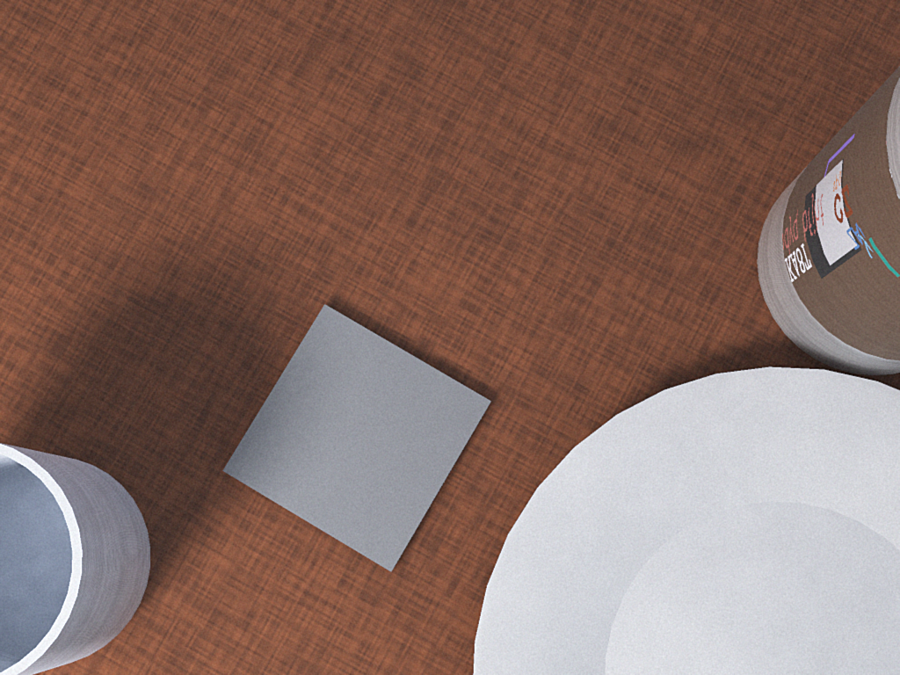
Q1. Determine the distance from the tile at (357, 437) to the spot at (620, 657). I need it in meters. Roughly is fine. Tell me briefly.
A1. Around 0.13m.

Q2. What's the camera's distance to the spot at (539, 569) in meters? Roughly is fine. Tell me briefly.
A2. It's 0.48m away.

Q3. How far does the spot at (805, 449) lie from the point of view of this shot in meters? Roughly is fine. Tell me briefly.
A3. It's roughly 0.49m from the lens.

Q4. I need the actual distance from the spot at (539, 569) to the spot at (227, 478), not the on-screen one. I need it in meters. Roughly is fine. Tell me briefly.
A4. They're about 0.12m apart.

